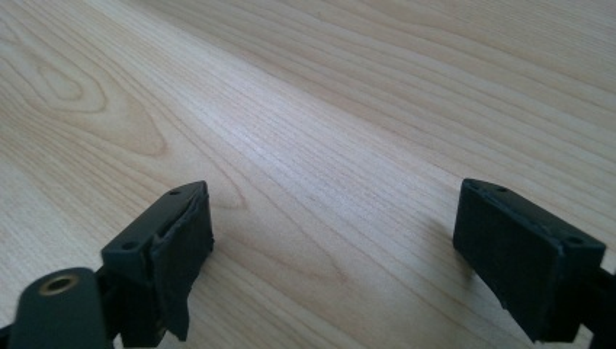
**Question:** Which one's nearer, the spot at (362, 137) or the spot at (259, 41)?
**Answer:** the spot at (362, 137)

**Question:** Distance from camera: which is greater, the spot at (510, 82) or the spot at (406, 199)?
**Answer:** the spot at (510, 82)

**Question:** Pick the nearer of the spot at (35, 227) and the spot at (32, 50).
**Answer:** the spot at (35, 227)

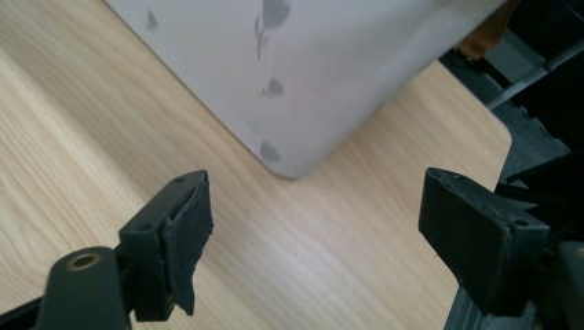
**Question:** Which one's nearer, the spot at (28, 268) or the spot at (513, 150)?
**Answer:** the spot at (28, 268)

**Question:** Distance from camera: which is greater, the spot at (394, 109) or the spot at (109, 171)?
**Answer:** the spot at (394, 109)

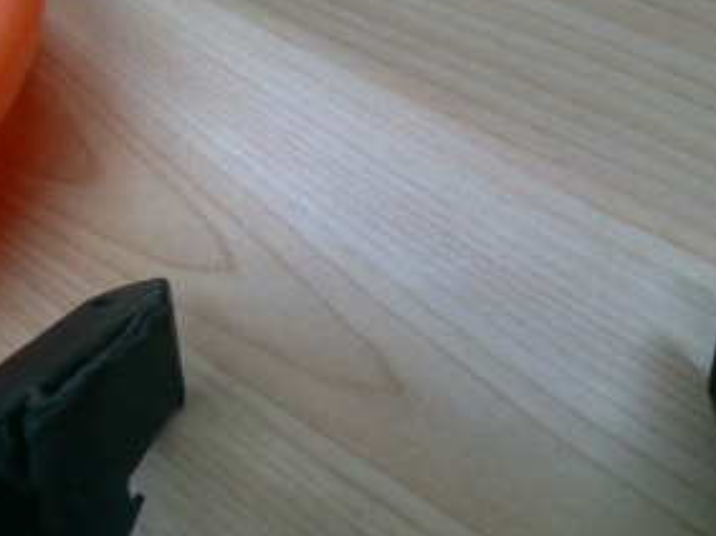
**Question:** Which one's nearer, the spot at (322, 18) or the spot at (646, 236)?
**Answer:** the spot at (646, 236)

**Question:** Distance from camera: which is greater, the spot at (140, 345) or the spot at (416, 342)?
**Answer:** the spot at (416, 342)

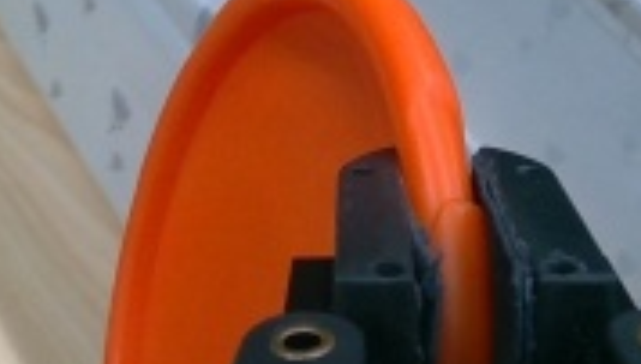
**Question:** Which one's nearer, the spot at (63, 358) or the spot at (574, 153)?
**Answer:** the spot at (63, 358)

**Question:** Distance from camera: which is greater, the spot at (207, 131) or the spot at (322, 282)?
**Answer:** the spot at (207, 131)

